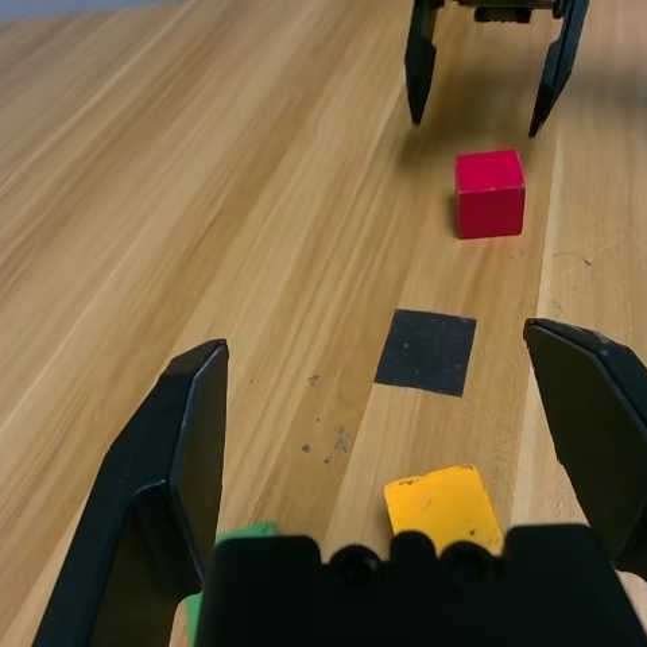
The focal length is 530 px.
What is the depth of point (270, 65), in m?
0.576
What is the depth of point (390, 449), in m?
0.274
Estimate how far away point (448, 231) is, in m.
0.365
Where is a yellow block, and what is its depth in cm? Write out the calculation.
Pixel: (441, 504)
Opposite edges: (390, 529), (492, 506)
Size in the image = sqrt((492 - 390)^2 + (529 - 506)^2) = 105 px
Real size ≈ 4.1 cm
Depth = focal length * real size / size in the image = 530 * 4.1 / 105 = 20.7 cm
